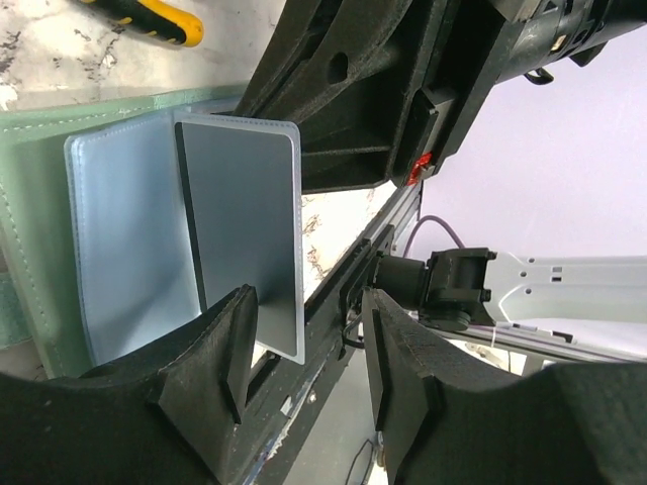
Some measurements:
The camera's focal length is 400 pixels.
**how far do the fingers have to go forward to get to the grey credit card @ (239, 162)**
1.1 inches

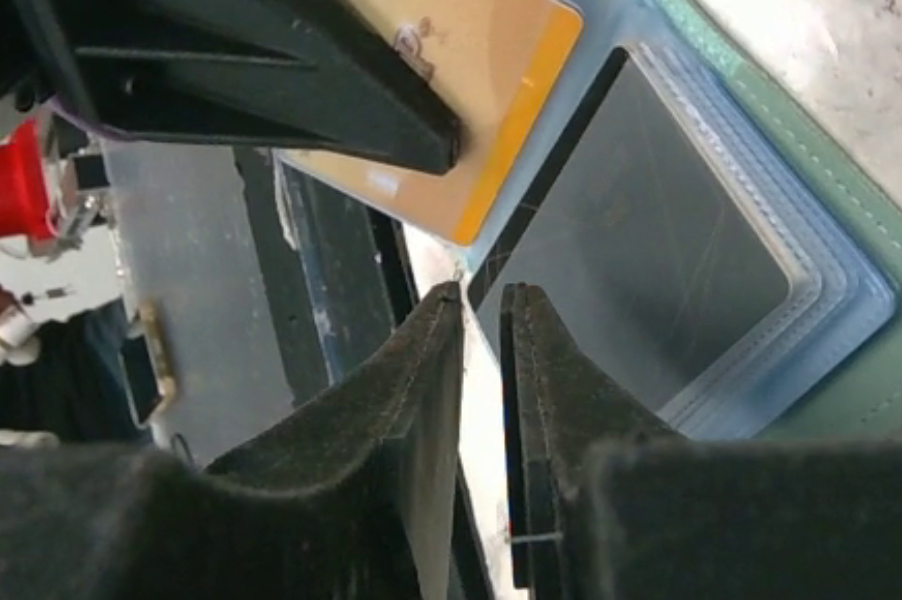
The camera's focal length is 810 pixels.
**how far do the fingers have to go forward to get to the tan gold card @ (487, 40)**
1.9 inches

